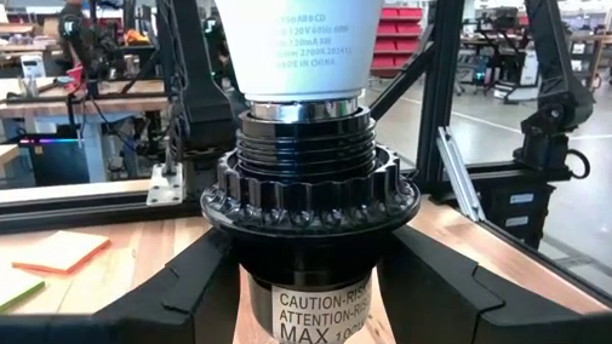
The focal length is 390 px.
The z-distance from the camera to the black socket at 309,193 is 3.1 in.
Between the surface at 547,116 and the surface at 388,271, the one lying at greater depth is the surface at 547,116.
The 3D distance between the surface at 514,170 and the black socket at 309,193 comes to 29.1 in.
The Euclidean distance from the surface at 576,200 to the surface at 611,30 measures 101.8 in.
